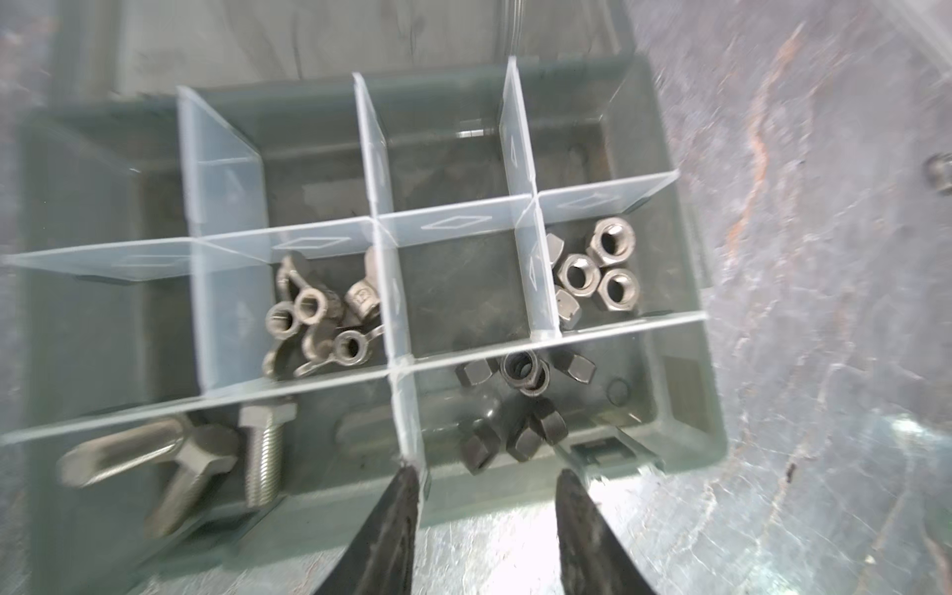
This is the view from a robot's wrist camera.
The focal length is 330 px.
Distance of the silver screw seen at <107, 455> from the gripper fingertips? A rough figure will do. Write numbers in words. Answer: seventeen centimetres
